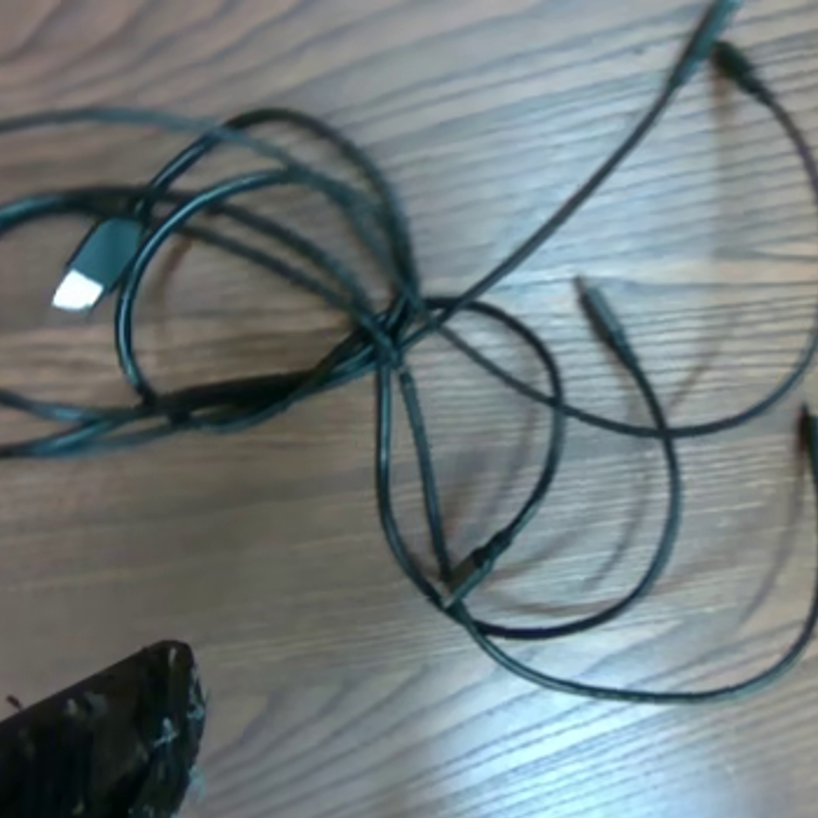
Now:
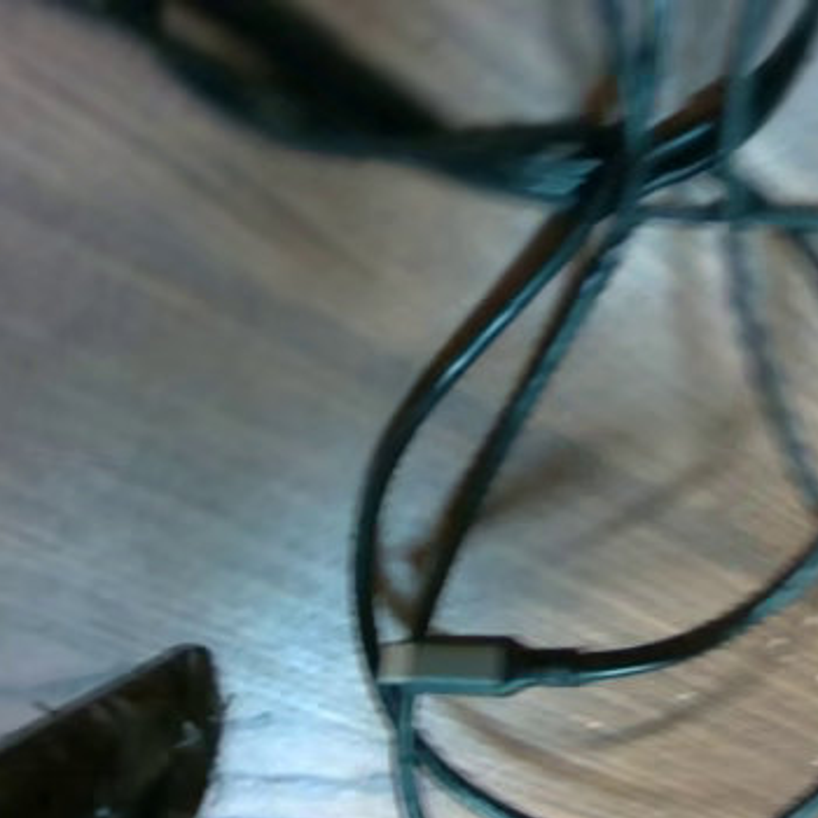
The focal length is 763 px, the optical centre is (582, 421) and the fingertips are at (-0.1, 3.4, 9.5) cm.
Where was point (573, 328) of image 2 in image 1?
[416, 406]
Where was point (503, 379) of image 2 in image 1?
[408, 446]
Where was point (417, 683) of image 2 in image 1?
[456, 598]
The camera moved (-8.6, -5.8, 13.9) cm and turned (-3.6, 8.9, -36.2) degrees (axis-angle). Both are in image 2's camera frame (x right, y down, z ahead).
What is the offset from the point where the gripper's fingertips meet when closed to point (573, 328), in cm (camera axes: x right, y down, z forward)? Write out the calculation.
Same point in image 1: (416, 406)
Lens distortion: small
Corrected for the turn = (416, 406) rotated by (3.6, -8.9, 36.2) degrees = (352, 222)
Disparity in x = 352 - 573 = -221 px
Pixels from centre = 352 - 582 = -230 px
Depth = (focal length × move right - pixels from centre × move ahead) / disparity = (763 × (-8.6) - (-230) × 13.9) / (-221) = (-6561.8 - (-3197)) / (-221) = -3364.8 / (-221) = 15.2 cm
Right of the camera = (x - centre x) × depth / focal length = (573 - 582) × 15.2 / 763 = -0.2 cm
Down from the camera = (y - centre y) × depth / focal length = (328 - 421) × 15.2 / 763 = -1.9 cm
From the fingertips = (right, down, depth) - fingertips = (-0.2, -1.9, 15.2) - (-0.1, 3.4, 9.5) = (-0.1, -5.3, 5.7) cm
Between the fingers? no
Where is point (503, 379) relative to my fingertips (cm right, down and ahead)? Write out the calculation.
Same point in image 1: (408, 446)
Lens distortion: small
Corrected for the turn = (408, 446) rotated by (3.6, -8.9, 36.2) degrees = (320, 250)
Disparity in x = 320 - 503 = -183 px
Pixels from centre = 320 - 582 = -262 px
Depth = (focal length × move right - pixels from centre × move ahead) / disparity = (763 × (-8.6) - (-262) × 13.9) / (-183) = (-6561.8 - (-3641.8)) / (-183) = -2920 / (-183) = 16.0 cm
Right of the camera = (x - centre x) × depth / focal length = (503 - 582) × 16.0 / 763 = -1.7 cm
Down from the camera = (y - centre y) × depth / focal length = (379 - 421) × 16.0 / 763 = -0.9 cm
From the fingertips = (right, down, depth) - fingertips = (-1.7, -0.9, 16.0) - (-0.1, 3.4, 9.5) = (-1.6, -4.3, 6.5) cm
Between the fingers? no
